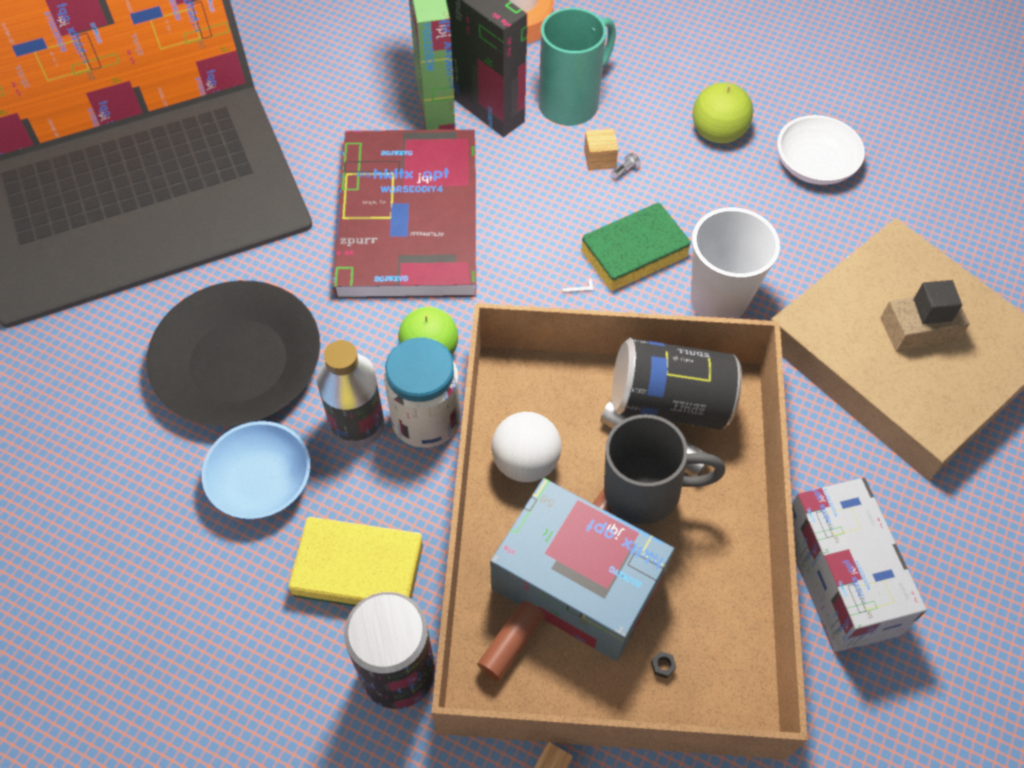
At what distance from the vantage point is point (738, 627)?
98.1cm

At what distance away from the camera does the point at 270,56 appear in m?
1.349

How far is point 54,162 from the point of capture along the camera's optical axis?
1.242 metres

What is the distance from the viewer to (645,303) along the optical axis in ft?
3.820

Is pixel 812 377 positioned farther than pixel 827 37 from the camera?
No

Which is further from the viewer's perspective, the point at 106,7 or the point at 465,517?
the point at 106,7

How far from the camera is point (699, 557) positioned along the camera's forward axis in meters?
1.015

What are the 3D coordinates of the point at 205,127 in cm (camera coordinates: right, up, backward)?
(-35.9, 30.1, -127.1)

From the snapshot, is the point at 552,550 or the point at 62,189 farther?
the point at 62,189

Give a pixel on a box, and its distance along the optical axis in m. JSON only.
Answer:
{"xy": [911, 383], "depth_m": 1.067}

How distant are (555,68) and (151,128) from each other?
47.7cm

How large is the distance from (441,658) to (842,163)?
0.749 metres

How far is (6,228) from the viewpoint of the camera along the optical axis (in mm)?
1194

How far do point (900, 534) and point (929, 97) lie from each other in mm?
588

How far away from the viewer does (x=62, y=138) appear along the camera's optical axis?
1254mm

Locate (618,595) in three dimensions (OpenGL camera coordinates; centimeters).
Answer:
(9.0, -17.9, -92.0)

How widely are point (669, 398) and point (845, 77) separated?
572mm

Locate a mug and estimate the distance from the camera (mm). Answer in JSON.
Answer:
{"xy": [650, 462], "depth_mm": 1031}

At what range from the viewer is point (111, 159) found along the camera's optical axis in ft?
4.084
